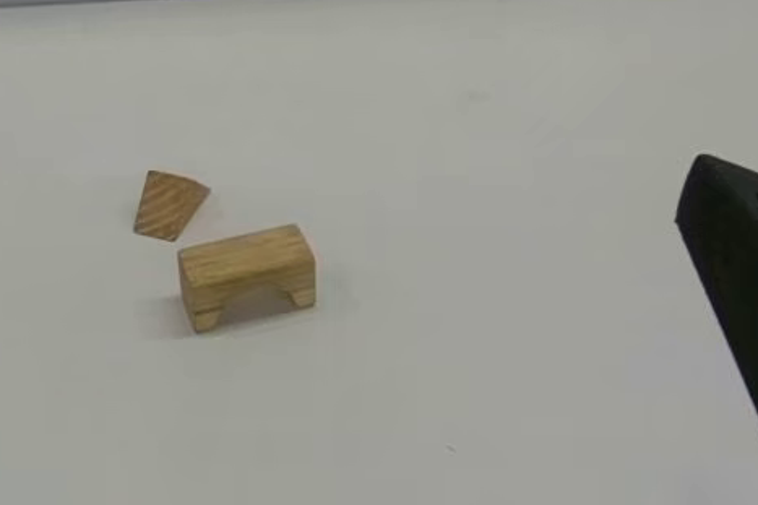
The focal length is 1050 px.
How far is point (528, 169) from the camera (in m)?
0.574
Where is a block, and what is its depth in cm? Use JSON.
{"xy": [255, 260], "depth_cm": 48.4}
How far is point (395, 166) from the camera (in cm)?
58.5
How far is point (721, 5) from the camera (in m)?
0.703
